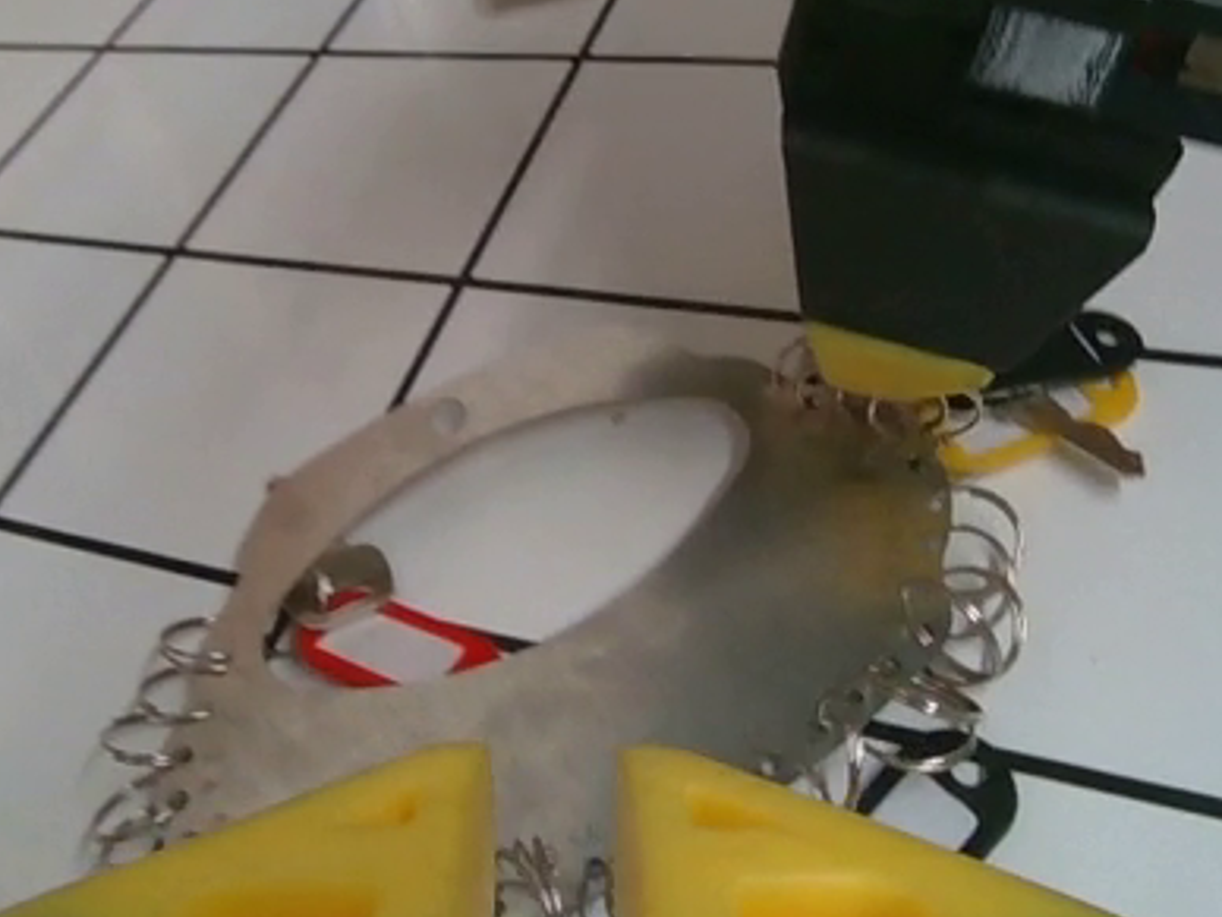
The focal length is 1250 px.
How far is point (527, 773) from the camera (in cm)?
24.2
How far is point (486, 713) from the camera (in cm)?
25.3
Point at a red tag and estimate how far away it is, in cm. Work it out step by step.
Position in the image: (385, 647)
Opposite edges: (298, 656), (469, 630)
Span in the image = sqrt((469 - 298)^2 + (656 - 630)^2) = 173 px
True span: about 3.9 cm
Depth = focal length * true span / span in the image = 1250 * 3.9 / 173 = 28.2 cm
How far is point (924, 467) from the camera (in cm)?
26.2
